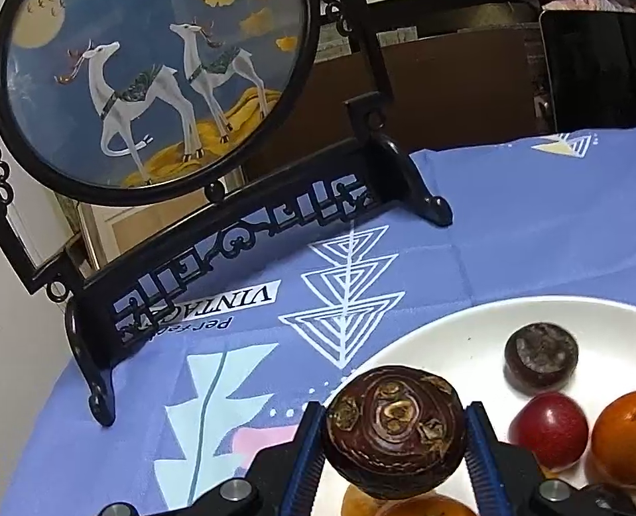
Q: Tell me the distance between the point at (364, 145) and the blue printed tablecloth at (532, 222). Use millimetres.
A: 186 millimeters
Q: The blue printed tablecloth at (532, 222) — depth in millimetres?
A: 343 millimeters
Q: What distance is there between the point at (62, 234) and the point at (209, 216) in millimetres?
A: 1192 millimeters
Q: From the camera, how far is the point at (397, 343) in millimetres?
A: 220 millimeters
Q: How far back from the lens is the point at (550, 387) in millimetres?
A: 178 millimeters
